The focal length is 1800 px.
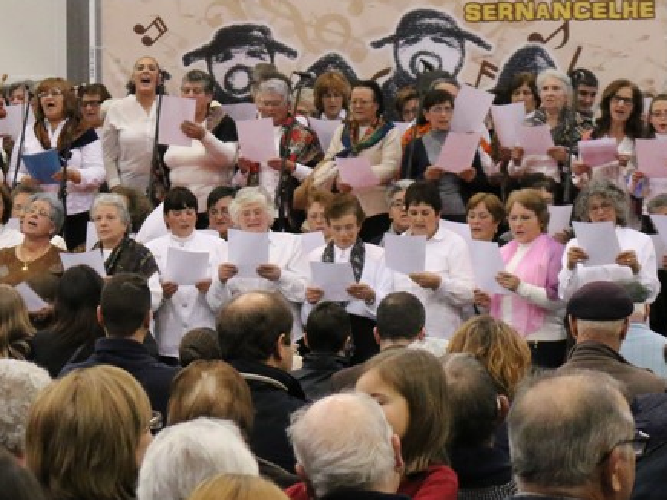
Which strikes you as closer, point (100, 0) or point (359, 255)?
point (359, 255)

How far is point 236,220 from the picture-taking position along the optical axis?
29.8ft

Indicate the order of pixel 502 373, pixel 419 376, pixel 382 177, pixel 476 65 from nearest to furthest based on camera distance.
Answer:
pixel 419 376 → pixel 502 373 → pixel 382 177 → pixel 476 65

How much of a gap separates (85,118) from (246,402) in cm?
624

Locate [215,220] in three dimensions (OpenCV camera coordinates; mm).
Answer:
(-623, -158, 9506)

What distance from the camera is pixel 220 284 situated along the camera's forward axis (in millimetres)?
8833

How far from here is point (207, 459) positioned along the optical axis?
3.46 meters

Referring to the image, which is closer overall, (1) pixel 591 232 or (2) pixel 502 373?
(2) pixel 502 373

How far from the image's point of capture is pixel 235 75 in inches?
502

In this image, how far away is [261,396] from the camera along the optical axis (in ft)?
17.9

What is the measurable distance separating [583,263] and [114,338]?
3205 millimetres

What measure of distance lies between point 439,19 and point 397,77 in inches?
19.2

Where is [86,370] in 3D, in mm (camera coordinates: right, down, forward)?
(-557, 272, 4047)

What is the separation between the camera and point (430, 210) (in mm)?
8981

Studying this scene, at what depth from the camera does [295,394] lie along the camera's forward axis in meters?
5.65

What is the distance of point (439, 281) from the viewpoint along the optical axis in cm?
871

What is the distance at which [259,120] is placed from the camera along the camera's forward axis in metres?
9.92

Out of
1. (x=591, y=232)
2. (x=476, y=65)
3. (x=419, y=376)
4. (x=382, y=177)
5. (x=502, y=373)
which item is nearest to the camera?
(x=419, y=376)

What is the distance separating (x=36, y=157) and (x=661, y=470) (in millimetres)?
6757

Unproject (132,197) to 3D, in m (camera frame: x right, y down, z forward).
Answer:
(-1.09, -0.29, 9.76)

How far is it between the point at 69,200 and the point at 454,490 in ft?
21.2

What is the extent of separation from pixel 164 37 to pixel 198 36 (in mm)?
240

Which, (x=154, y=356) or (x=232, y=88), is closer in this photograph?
(x=154, y=356)
